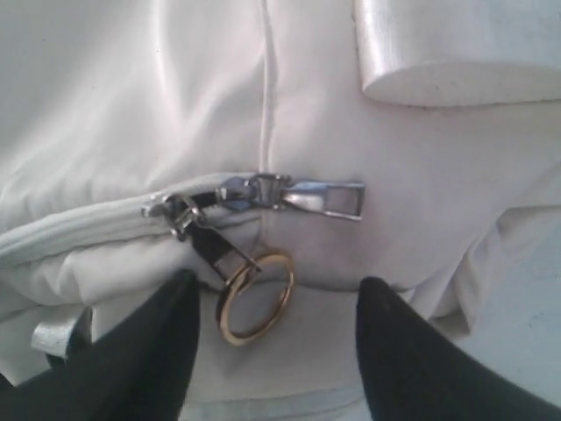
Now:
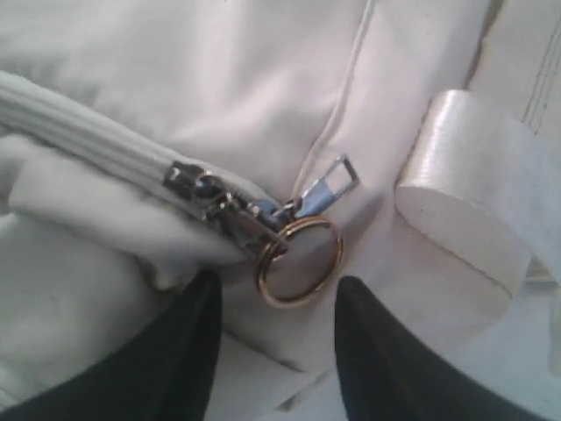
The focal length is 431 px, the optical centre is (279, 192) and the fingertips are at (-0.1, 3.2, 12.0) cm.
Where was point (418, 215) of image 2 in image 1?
[435, 93]
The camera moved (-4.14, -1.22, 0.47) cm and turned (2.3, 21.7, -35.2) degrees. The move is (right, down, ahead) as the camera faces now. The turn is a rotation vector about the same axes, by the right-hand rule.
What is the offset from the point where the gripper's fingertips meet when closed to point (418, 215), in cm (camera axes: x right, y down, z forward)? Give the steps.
In image 1: (435, 93)
Lens distortion: small
Without the rotation = (435, 93) rotated by (-2.3, -21.7, 35.2) degrees = (295, 170)
Shift in x = 295 - 418 = -123 px
Pixels from centre = 295 - 279 = 16 px
Depth = (focal length × move right - pixels from centre × move ahead) / shift = (431 × (-4.14) - 16 × 0.47) / (-123) = (-1784.34 - 7.52) / (-123) = -1791.86 / (-123) = 14.6 cm
Right of the camera = (x - centre x) × depth / focal length = (418 - 279) × 14.6 / 431 = 4.7 cm
Down from the camera = (y - centre y) × depth / focal length = (215 - 192) × 14.6 / 431 = 0.8 cm
From the fingertips = (right, down, depth) - fingertips = (4.7, 0.8, 14.6) - (-0.1, 3.2, 12.0) = (4.8, -2.4, 2.6) cm
Would the fingertips close on that exact spot? no
